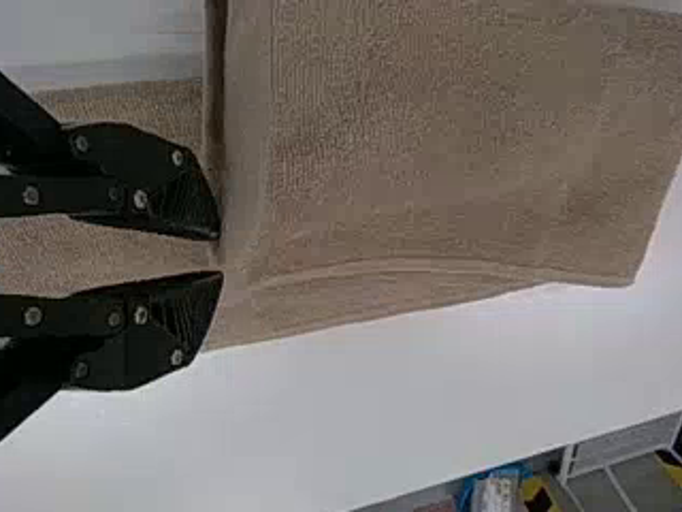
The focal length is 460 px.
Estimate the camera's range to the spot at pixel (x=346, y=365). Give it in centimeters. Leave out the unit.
34.1
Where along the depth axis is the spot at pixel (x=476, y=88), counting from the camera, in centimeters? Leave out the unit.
23.6
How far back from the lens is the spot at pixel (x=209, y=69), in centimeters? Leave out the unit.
21.9
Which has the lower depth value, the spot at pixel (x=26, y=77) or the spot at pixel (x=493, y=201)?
spot at pixel (x=26, y=77)
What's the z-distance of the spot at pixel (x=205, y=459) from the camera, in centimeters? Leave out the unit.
36.2
